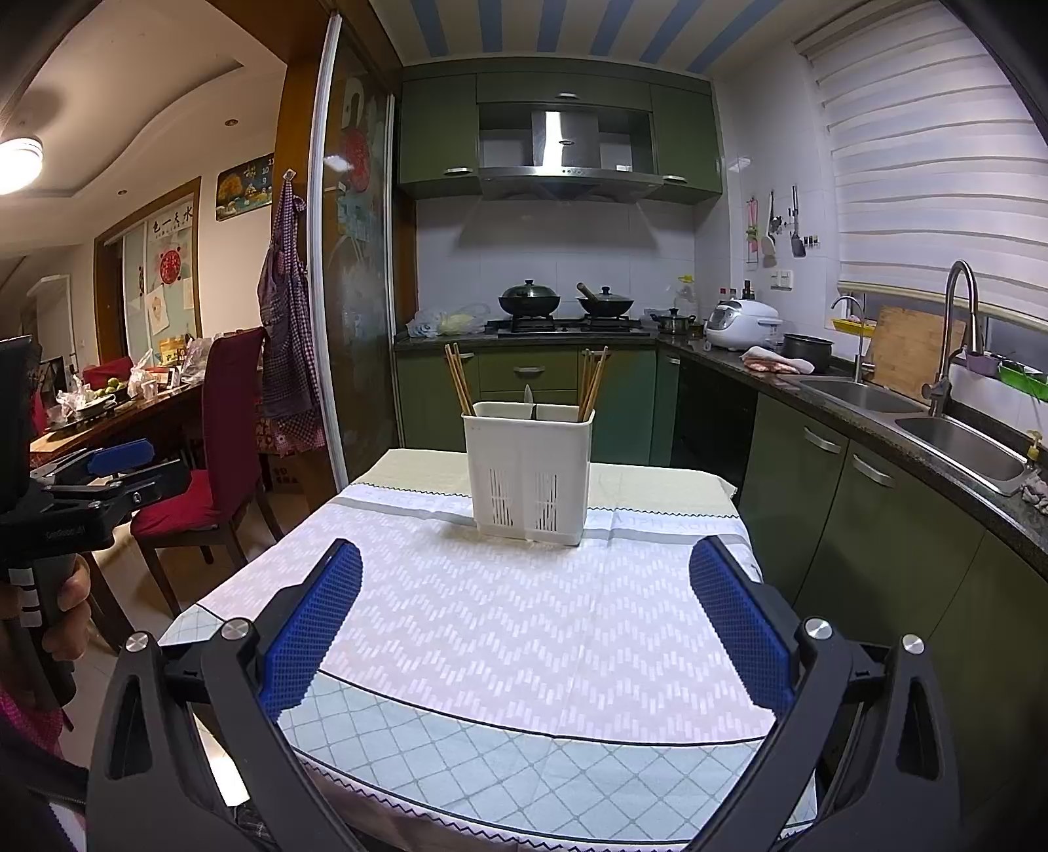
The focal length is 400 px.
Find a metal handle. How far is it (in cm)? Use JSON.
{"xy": [860, 465], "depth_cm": 60.5}
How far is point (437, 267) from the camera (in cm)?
225.9
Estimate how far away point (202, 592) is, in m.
1.222
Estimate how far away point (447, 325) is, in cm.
202.0
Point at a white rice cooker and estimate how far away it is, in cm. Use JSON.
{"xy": [740, 324], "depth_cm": 141.0}
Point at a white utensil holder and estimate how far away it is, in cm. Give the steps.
Position in the image: (529, 468)
Edges: (519, 538), (529, 404)
Apparent size = sqrt((529 - 519)^2 + (538 - 404)^2) = 134 px
Actual size ≈ 16.4 cm
Depth = focal length * actual size / apparent size = 400 * 16.4 / 134 = 49.0 cm
